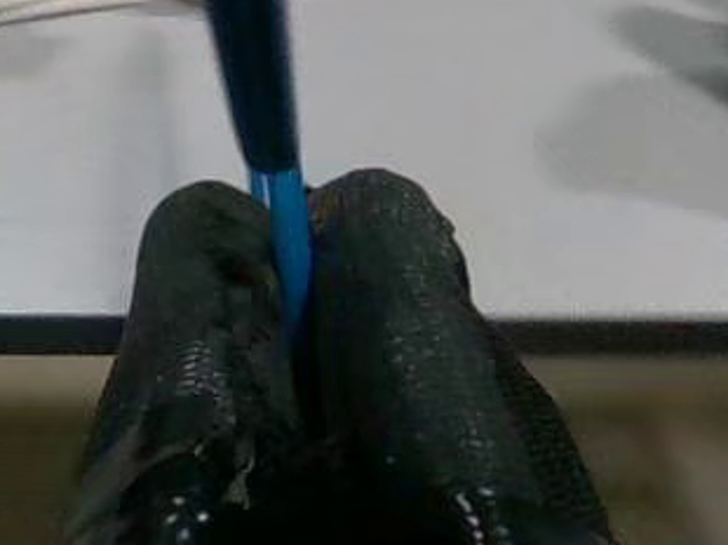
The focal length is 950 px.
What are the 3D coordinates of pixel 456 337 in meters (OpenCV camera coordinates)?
(0.007, 0.004, 0.070)

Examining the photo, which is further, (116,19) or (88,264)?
(116,19)

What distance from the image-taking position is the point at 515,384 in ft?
0.23

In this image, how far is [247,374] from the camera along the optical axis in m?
0.07

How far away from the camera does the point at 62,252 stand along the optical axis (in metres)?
0.26

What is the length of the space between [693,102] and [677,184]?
0.170 feet

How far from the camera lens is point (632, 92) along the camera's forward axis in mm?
345

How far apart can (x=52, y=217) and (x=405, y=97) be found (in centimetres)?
13.0

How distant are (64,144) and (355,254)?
0.23 metres

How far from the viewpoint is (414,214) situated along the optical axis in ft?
0.28

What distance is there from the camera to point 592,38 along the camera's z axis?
371 mm

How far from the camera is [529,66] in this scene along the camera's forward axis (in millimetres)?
352

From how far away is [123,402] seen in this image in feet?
0.21

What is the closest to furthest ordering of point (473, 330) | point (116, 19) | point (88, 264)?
1. point (473, 330)
2. point (88, 264)
3. point (116, 19)

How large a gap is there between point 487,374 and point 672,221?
24.0 cm

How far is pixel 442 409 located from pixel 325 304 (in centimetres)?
1.7

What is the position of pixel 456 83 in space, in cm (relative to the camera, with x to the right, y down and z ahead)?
(3.3, -6.8, 33.9)

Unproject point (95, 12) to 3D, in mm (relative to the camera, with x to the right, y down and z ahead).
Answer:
(-104, -101, 352)

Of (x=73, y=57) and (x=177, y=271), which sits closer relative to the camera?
(x=177, y=271)

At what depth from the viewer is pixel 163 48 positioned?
0.34 metres

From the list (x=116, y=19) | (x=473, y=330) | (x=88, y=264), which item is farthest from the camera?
(x=116, y=19)

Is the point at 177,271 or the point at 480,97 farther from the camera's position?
the point at 480,97

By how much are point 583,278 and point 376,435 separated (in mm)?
214
